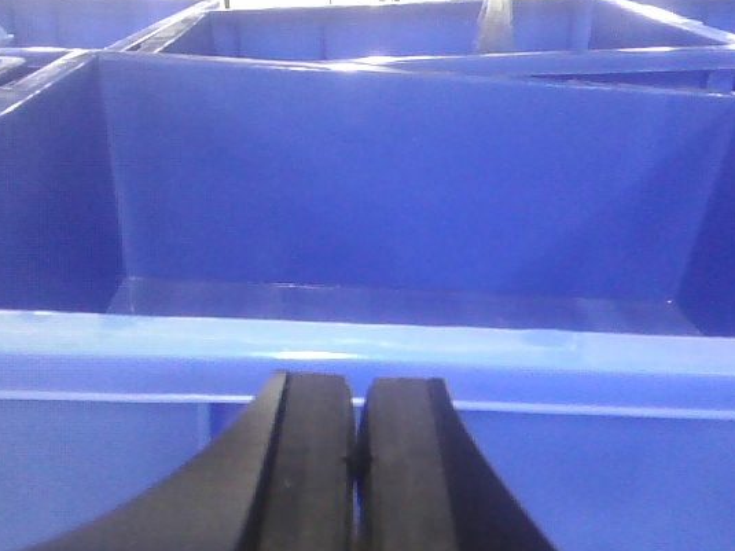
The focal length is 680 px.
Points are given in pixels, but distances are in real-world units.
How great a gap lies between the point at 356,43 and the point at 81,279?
1.610 ft

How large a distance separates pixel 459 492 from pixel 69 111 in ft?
1.33

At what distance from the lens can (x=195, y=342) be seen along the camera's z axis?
0.597 feet

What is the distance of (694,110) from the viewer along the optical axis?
0.49m

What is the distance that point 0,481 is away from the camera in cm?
20.2

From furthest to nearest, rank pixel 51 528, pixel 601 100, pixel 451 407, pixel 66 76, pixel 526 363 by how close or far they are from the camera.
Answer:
pixel 601 100 → pixel 66 76 → pixel 51 528 → pixel 526 363 → pixel 451 407

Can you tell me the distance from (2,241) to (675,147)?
0.44 metres

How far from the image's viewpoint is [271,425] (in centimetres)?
10.0

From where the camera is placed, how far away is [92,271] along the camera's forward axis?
45.9cm

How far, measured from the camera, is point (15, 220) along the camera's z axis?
346 millimetres

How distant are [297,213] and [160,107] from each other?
0.405 ft

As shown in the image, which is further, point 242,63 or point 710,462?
point 242,63

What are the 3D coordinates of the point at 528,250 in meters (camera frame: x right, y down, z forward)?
(0.123, -0.019, 0.527)

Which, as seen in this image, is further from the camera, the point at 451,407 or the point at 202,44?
the point at 202,44

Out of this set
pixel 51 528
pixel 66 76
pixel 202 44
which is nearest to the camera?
pixel 51 528

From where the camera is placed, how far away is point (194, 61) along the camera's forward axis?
0.46 metres

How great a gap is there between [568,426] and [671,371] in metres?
0.03

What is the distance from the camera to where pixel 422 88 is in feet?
1.54

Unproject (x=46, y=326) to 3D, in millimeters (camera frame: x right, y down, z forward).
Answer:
(-87, 14, 181)

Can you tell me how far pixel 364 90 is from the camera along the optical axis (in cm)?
47.0

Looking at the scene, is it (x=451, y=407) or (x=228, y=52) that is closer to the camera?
(x=451, y=407)

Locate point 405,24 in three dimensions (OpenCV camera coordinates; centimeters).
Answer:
(4.4, -29.2, 78.4)

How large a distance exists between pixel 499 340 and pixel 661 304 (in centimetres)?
40.3
